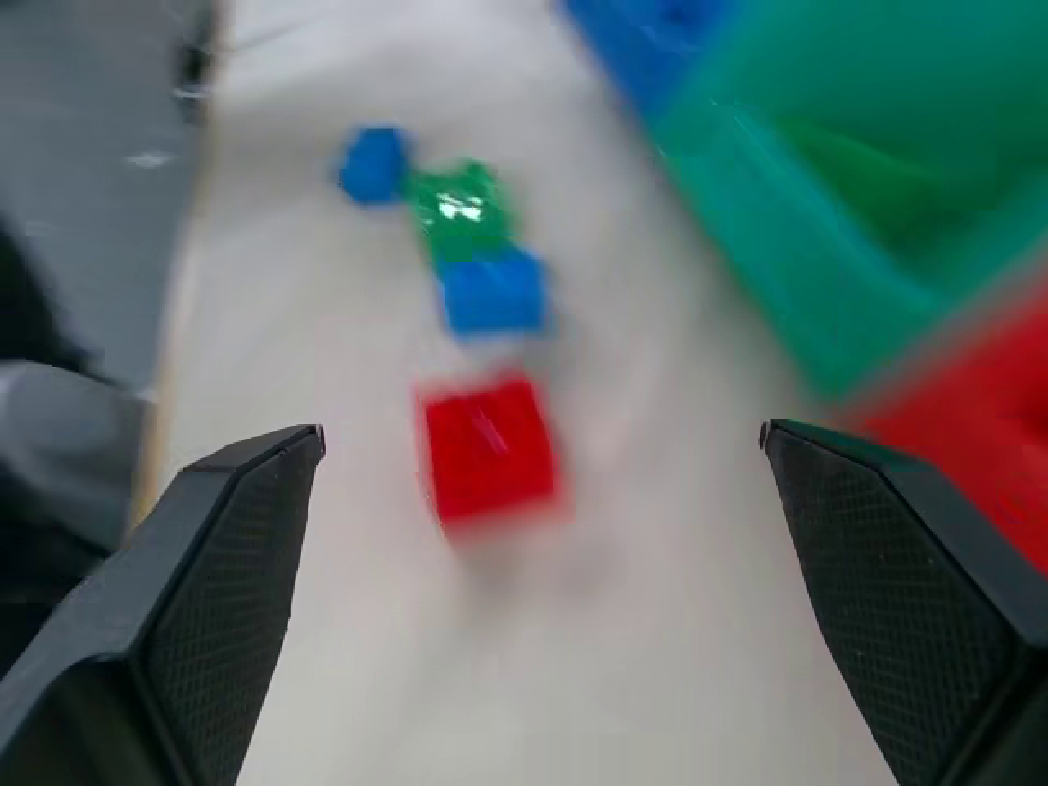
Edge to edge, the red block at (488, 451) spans three centimetres.
